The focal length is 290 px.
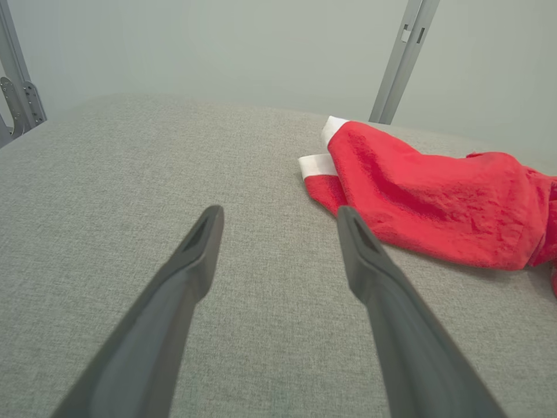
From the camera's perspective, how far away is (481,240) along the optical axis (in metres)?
0.229

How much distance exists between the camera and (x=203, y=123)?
379mm

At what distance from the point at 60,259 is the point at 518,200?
357 millimetres

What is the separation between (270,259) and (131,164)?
18.2 cm

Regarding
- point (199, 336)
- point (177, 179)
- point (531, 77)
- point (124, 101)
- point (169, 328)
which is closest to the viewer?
point (169, 328)

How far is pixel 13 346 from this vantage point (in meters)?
0.158

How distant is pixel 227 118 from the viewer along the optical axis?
0.403m

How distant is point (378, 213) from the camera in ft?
0.796

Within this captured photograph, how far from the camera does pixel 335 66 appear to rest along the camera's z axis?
28.47 inches

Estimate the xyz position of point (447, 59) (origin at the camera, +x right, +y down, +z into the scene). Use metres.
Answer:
(0.439, -0.388, 0.714)

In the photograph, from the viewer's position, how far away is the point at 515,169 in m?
0.235

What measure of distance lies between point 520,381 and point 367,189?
169 mm

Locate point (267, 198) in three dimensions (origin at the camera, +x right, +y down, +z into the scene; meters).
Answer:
(-0.010, -0.011, 0.271)

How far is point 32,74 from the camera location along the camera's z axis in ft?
2.445

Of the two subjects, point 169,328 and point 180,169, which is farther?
point 180,169

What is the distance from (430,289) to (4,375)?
282mm

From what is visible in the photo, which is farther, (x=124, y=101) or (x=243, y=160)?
(x=124, y=101)

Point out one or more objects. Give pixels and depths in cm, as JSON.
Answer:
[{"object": "garment", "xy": [434, 197], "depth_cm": 23.8}]
